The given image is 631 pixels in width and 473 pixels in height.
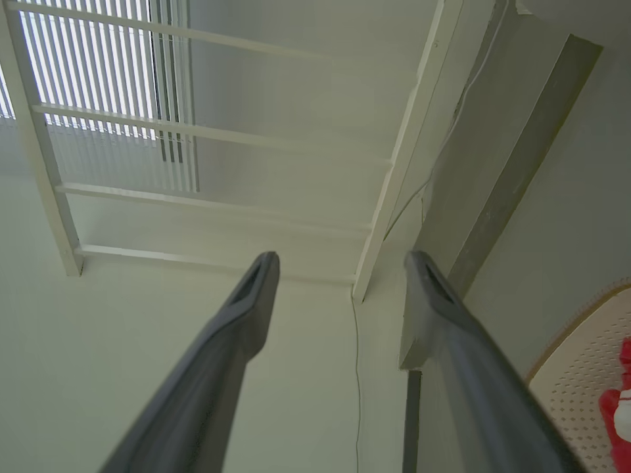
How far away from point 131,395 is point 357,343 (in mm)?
654

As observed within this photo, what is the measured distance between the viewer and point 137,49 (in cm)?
70.1

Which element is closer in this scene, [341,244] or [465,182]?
[465,182]

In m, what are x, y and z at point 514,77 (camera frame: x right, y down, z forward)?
(0.404, -0.322, 0.613)

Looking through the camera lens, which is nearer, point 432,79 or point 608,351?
point 608,351

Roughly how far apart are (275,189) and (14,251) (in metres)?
0.773

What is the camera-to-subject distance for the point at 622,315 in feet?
1.087

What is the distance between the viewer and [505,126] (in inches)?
24.70

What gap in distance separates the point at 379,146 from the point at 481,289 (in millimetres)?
519

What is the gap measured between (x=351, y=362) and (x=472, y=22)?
99.1 cm

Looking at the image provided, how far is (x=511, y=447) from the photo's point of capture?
52 millimetres

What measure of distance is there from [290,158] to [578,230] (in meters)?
0.752

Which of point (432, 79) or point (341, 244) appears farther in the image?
point (341, 244)

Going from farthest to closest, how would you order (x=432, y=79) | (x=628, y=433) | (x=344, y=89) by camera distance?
(x=344, y=89) → (x=432, y=79) → (x=628, y=433)

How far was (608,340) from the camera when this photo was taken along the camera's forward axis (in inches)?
14.09

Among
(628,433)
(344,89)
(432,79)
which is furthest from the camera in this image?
(344,89)

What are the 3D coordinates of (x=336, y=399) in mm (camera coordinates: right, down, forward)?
(66, 494, 962)

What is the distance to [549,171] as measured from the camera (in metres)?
0.581

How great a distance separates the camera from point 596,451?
374 millimetres

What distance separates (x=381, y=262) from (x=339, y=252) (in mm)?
146

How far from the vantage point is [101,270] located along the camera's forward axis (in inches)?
37.29

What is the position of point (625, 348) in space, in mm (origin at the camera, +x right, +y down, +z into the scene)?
(372, 135, 351)

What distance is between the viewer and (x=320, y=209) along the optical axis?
3.564 ft
